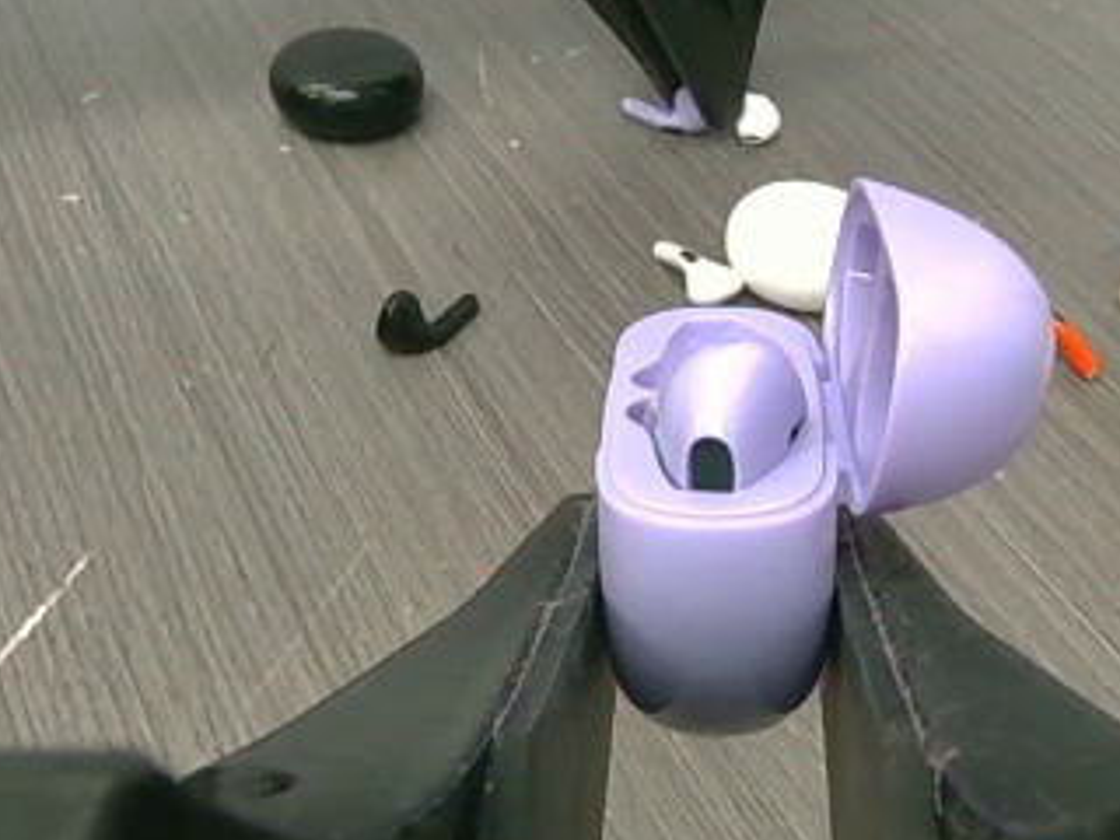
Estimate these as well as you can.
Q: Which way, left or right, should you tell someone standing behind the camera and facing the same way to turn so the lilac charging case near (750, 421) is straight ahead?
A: right
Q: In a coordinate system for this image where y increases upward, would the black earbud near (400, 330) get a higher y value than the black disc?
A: no
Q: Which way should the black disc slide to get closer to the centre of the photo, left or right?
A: right
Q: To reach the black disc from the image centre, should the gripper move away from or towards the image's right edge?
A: away from
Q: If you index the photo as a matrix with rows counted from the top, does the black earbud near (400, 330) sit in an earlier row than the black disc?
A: no
